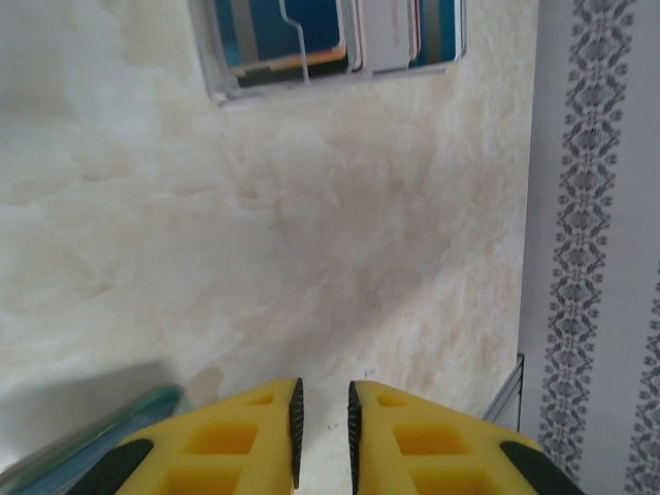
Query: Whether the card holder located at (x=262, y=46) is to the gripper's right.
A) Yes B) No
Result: B
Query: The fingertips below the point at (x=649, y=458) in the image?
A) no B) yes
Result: A
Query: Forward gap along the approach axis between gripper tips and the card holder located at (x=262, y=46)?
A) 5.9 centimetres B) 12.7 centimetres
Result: B
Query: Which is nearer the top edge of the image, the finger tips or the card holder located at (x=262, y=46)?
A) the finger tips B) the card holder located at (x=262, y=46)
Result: B
